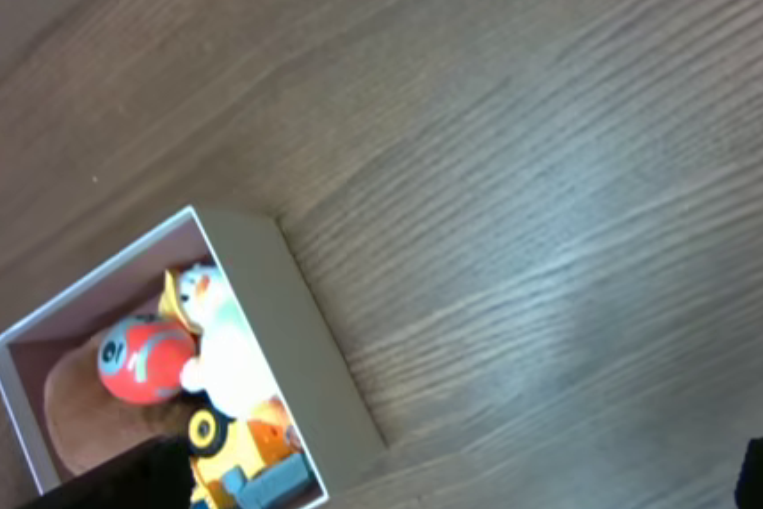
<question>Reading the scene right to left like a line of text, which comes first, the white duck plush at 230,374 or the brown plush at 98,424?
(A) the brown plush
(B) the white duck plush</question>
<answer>B</answer>
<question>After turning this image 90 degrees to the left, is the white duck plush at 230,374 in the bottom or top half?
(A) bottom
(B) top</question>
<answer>A</answer>
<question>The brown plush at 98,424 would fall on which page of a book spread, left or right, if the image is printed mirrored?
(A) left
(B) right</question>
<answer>B</answer>
